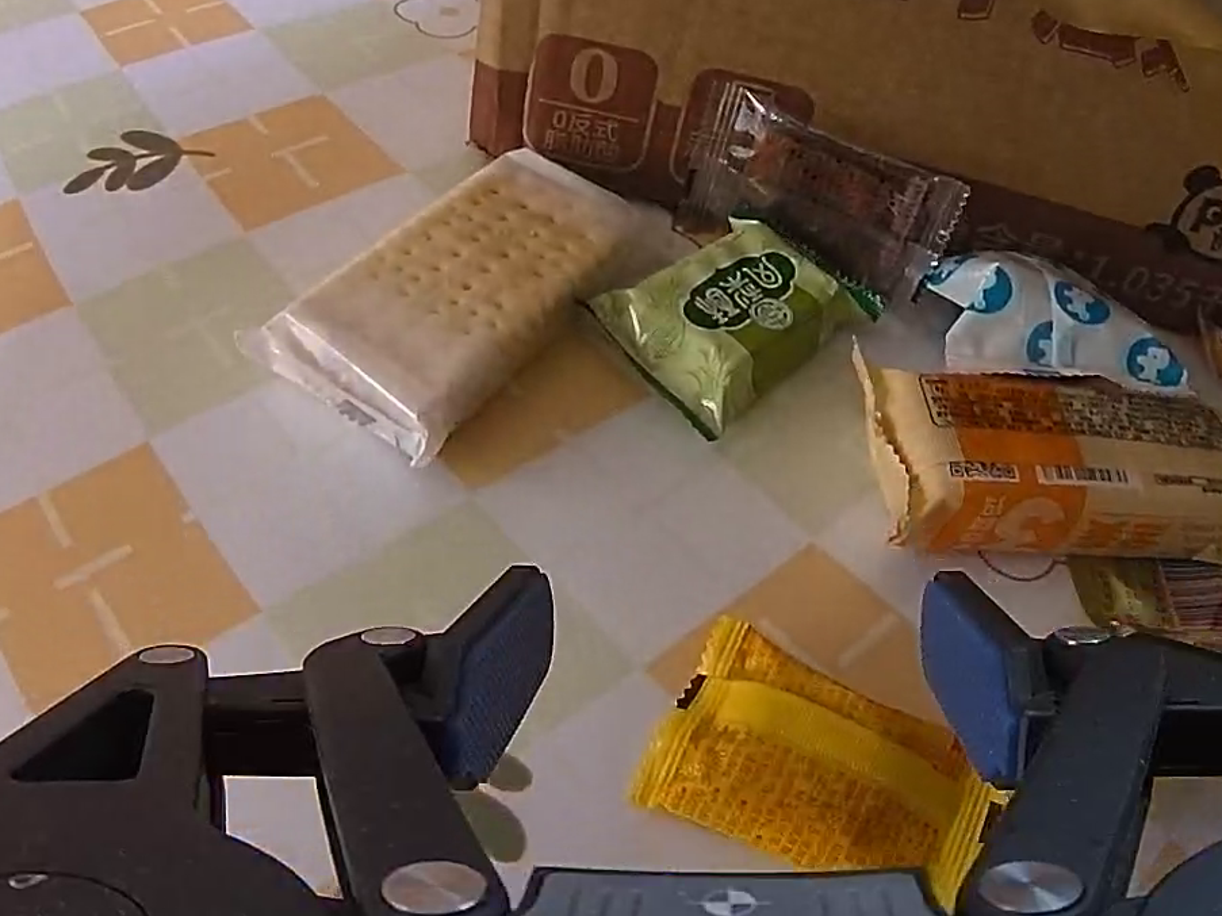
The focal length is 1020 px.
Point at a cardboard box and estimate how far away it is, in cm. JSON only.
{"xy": [1099, 153], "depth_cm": 27.6}
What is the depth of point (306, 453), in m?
0.212
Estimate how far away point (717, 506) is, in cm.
22.9
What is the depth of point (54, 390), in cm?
20.3
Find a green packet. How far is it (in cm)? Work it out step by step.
Location: (738, 311)
Edges: (684, 259), (784, 378)
Size in pixels = √((784 - 684)² + (378 - 259)²) = 155 px
Real size ≈ 4.0 cm
Distance from the camera = focal length × real size / size in pixels = 1020 × 4.0 / 155 = 26.3 cm
